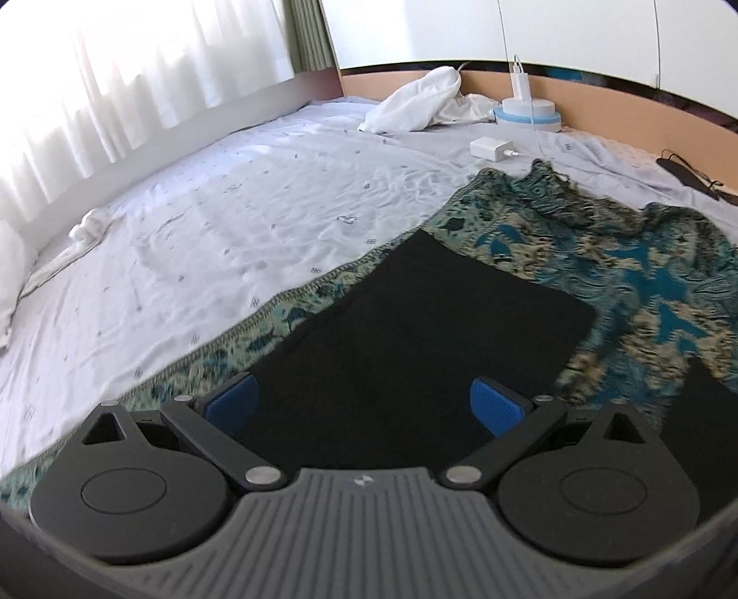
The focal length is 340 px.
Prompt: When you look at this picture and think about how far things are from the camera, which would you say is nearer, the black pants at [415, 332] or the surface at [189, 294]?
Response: black pants at [415, 332]

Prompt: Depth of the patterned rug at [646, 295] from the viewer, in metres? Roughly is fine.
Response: 0.23

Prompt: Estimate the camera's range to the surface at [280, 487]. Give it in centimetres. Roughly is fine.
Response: 5

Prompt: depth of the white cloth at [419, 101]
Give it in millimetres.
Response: 702

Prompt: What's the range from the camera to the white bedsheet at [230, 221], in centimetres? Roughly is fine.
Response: 55

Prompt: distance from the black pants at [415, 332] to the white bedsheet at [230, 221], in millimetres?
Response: 413

